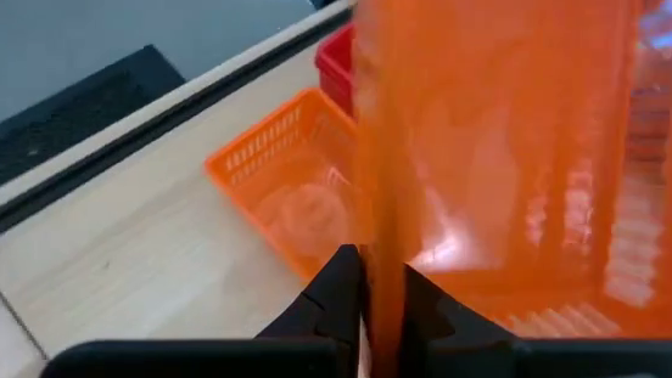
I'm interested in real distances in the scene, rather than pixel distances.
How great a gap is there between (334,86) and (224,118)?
0.10 m

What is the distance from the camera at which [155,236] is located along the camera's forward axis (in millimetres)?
302

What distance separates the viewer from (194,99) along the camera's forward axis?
38.0cm

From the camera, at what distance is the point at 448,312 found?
6.7 centimetres

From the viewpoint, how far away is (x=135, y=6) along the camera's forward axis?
1409mm

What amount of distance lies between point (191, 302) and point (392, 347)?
9.95 inches

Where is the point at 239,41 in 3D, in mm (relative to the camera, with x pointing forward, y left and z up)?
(1453, 360, 545)

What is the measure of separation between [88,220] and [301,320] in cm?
29.5

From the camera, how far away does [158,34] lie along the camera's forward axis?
1388 mm

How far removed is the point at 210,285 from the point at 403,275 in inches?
9.79

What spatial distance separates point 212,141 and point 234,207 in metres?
0.06

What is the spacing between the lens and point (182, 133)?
33.7cm

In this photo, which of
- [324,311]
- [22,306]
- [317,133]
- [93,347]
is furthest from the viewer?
[317,133]

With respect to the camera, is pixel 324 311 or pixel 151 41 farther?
pixel 151 41

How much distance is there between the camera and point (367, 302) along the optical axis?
0.09 metres

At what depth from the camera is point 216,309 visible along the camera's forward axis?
29.3 centimetres

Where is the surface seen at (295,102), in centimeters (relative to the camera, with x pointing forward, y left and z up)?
(32.9, 3.4, 7.2)

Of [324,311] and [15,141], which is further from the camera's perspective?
[15,141]

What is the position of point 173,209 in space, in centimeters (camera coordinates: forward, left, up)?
(31.2, 13.1, -1.7)

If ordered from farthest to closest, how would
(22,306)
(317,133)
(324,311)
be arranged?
1. (317,133)
2. (22,306)
3. (324,311)

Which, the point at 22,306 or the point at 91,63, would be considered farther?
the point at 91,63

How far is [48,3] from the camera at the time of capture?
1335mm

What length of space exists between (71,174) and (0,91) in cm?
122.9
